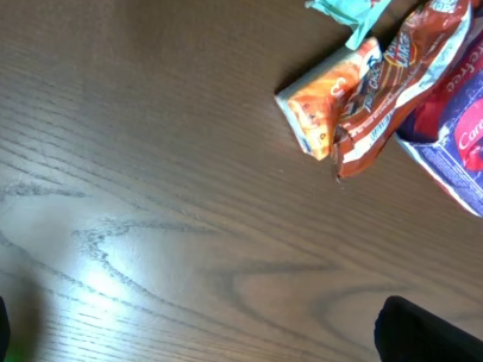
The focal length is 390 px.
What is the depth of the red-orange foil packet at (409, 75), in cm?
25.1
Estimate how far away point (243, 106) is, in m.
0.280
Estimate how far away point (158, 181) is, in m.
0.287
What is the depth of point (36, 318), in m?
0.306
